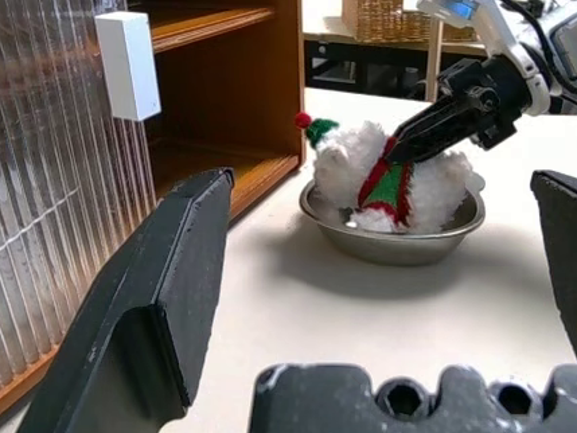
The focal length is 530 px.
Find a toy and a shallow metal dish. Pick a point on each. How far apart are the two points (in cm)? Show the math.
Toy: pixel (413, 198), depth ≈ 40.0 cm
Shallow metal dish: pixel (371, 246), depth ≈ 38.7 cm
Difference in the image plane ≈ 4.7 cm
Depth difference = 40.0 − 38.7 = 1.3 cm
Total distance = √(difference in the image plane² + depth difference²) = √(4.7² + 1.3²) = 4.9 cm
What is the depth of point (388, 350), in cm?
32.6
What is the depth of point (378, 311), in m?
0.361
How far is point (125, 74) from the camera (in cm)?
29.0
